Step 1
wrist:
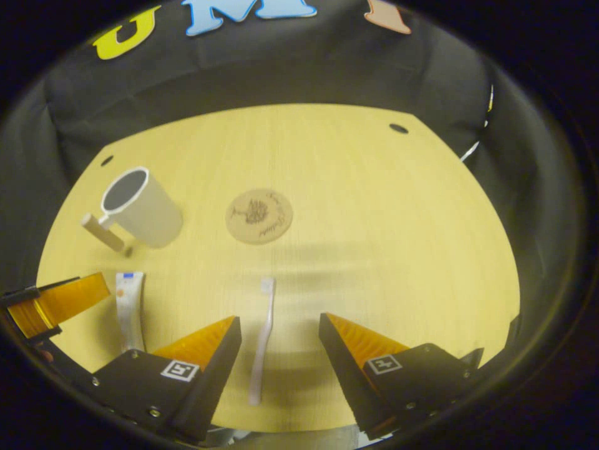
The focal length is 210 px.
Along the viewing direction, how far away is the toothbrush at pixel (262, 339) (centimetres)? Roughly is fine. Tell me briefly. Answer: Somewhere near 18 cm.
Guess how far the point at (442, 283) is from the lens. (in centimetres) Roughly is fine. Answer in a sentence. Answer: That's 22 cm.
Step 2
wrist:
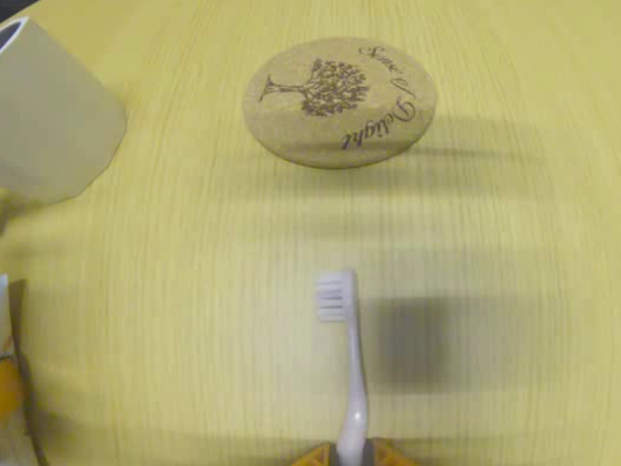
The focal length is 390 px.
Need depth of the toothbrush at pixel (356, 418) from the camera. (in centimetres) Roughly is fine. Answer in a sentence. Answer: That's 13 cm.
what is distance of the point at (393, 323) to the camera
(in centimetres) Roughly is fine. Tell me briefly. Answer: 14 cm, roughly.
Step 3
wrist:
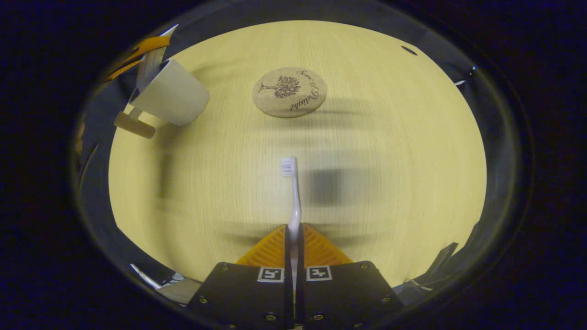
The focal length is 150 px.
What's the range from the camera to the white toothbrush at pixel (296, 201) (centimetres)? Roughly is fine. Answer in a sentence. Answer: That's 15 cm.
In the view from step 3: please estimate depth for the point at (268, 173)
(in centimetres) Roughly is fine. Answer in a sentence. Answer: The point at (268, 173) sits about 16 cm away.
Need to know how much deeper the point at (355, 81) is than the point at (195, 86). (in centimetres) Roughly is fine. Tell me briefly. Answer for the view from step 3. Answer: 3 cm.
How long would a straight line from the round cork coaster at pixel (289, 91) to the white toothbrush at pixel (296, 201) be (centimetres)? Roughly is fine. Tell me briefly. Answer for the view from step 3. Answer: Estimated: 15 cm.
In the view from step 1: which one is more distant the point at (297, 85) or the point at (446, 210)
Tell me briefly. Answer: Looks like the point at (297, 85).
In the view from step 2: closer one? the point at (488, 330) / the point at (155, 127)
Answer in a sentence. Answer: That would be the point at (488, 330).
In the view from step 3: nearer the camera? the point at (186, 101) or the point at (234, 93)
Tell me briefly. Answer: the point at (186, 101)
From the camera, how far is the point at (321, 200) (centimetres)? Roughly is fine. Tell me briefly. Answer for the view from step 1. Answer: Close to 30 cm.
